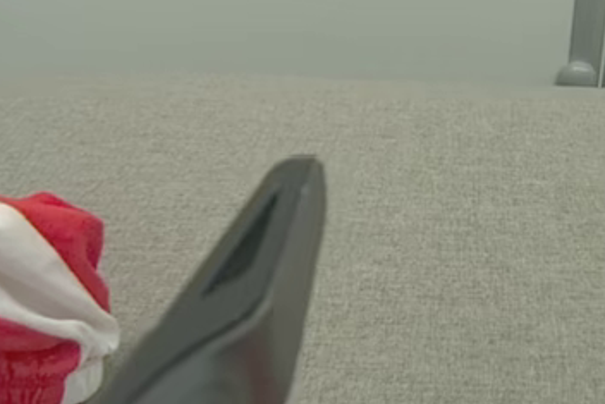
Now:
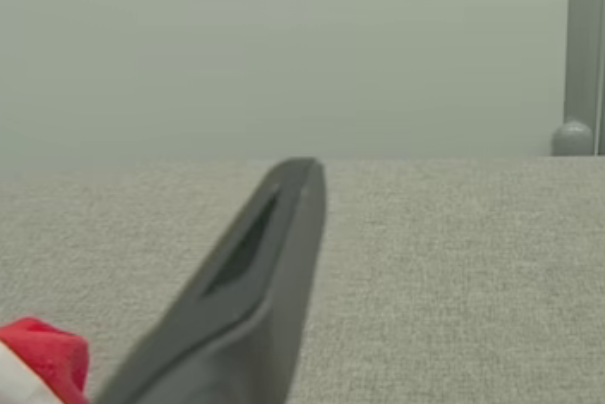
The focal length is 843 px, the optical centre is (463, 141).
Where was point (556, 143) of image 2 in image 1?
[560, 79]
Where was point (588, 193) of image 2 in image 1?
[599, 120]
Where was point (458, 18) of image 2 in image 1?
out of view
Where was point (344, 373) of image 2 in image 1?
[354, 275]
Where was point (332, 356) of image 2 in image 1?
[342, 258]
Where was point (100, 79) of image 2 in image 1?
out of view
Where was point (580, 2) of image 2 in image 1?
out of view
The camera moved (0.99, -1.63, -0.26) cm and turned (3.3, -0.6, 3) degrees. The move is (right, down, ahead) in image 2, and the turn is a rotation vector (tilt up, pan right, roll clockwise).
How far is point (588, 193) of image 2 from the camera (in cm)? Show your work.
Match in image 1: (599, 120)
Lens distortion: small
Corrected for the turn = (599, 120) rotated by (-3.3, 0.6, -3) degrees = (608, 161)
Shift in y = 161 − 193 = -32 px
Pixels from centre = 161 − 141 = 20 px
Depth = (focal length × move down − pixels from centre × move ahead) / shift = (843 × (-1.63) − 20 × (-0.26)) / (-32) = (-1374.09 − (-5.2)) / (-32) = -1368.89 / (-32) = 42.8 cm
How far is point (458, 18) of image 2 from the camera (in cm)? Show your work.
Match in image 1: out of view, so can't triangulate
Depth ≈ 76.4 cm
